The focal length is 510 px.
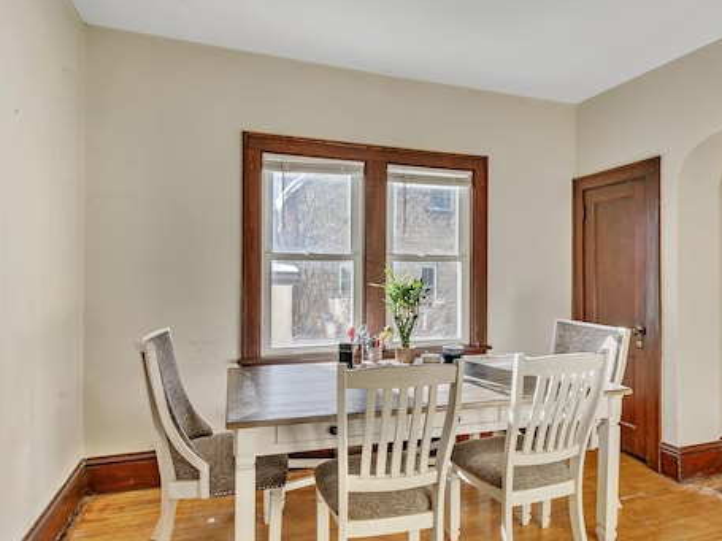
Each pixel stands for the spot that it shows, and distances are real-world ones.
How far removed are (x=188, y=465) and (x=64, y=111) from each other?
1.89m

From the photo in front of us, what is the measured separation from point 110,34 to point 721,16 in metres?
3.41

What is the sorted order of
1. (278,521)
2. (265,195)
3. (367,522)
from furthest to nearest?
1. (265,195)
2. (278,521)
3. (367,522)

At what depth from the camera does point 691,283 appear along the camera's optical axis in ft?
10.2

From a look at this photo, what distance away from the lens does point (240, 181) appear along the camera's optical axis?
3320mm

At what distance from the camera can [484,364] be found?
280cm

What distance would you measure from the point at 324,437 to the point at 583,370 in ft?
3.47

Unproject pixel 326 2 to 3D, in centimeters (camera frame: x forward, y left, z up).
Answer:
(266, 17, 137)

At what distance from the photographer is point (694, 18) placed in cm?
264

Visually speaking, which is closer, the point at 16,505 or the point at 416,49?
the point at 16,505

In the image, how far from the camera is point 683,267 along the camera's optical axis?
3.09 meters

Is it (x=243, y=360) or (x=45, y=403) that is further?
(x=243, y=360)

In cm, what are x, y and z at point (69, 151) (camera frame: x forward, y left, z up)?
(282, 151, 62)

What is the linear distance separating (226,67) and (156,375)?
6.94 feet

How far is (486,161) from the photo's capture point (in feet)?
12.5

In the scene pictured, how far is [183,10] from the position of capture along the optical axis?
2846 millimetres

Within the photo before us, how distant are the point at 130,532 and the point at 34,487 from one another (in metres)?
0.55

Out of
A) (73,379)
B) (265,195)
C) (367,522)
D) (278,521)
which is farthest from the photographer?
(265,195)

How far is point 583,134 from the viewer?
13.1 ft

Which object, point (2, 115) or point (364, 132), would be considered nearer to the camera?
point (2, 115)

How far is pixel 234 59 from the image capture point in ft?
10.9

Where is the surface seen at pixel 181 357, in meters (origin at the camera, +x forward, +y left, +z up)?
(3.21, 1.08, -0.54)

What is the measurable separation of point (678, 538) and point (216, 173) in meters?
3.24
